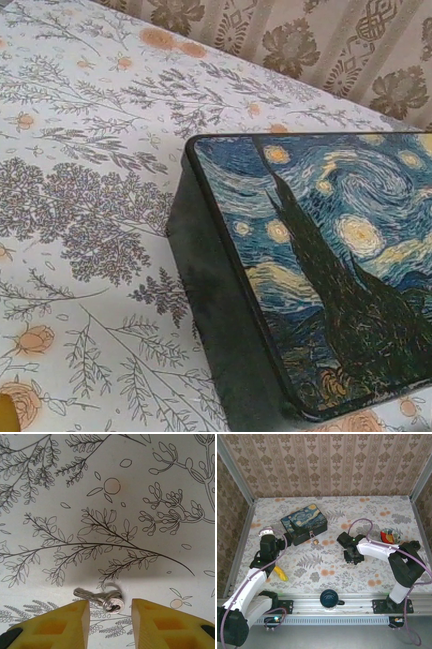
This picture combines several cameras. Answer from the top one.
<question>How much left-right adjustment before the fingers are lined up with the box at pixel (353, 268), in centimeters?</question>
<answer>7.4 cm right, approximately.</answer>
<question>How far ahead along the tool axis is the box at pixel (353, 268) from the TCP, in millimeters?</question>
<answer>140 mm in the pointing direction.</answer>
